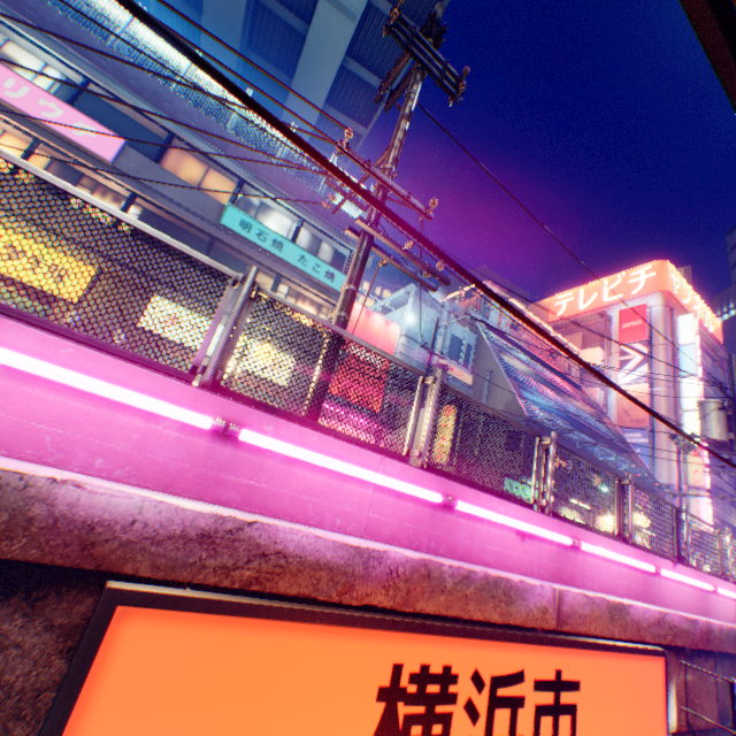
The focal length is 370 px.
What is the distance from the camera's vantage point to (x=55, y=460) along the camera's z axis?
2287 mm

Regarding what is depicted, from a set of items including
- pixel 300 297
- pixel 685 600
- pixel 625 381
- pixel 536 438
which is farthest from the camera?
pixel 625 381

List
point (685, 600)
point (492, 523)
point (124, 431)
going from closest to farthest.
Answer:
point (124, 431) → point (492, 523) → point (685, 600)

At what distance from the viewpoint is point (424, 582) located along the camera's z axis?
9.83 feet

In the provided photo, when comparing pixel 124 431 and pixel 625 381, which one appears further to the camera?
pixel 625 381

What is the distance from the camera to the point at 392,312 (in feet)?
77.6

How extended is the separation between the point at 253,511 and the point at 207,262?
2.29 metres

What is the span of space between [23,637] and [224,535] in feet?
3.25

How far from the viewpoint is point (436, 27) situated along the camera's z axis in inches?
281

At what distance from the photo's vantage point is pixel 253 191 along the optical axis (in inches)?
607

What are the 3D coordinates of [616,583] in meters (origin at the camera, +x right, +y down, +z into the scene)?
(3.71, 3.21, 5.48)

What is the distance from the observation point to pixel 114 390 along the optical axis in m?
2.33

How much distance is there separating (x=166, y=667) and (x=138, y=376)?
177cm

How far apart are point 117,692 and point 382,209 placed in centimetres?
278

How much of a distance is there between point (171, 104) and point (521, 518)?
17.5m

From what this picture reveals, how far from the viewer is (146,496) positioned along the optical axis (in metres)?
2.09

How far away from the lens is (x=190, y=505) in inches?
86.5

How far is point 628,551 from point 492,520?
10.7 feet

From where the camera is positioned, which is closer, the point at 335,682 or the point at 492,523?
the point at 335,682

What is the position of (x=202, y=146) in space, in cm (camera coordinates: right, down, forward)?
(-632, -848, 1410)

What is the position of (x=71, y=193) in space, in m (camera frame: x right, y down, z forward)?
(-2.41, -1.42, 2.99)

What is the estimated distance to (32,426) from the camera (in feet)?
7.40
